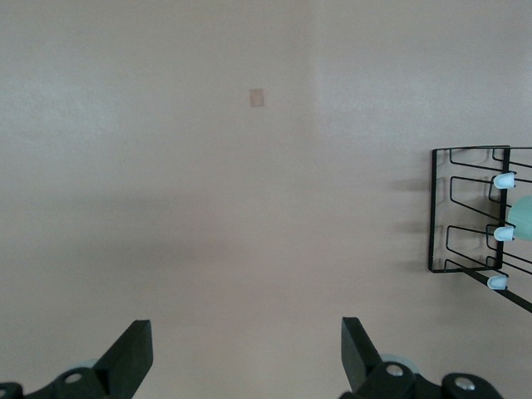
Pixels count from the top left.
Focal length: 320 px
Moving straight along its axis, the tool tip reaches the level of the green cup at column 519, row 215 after 25.6 cm.
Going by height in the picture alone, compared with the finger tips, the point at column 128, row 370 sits lower.
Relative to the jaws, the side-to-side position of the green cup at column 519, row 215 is 33.8 cm right.
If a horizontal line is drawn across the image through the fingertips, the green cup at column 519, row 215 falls above it.
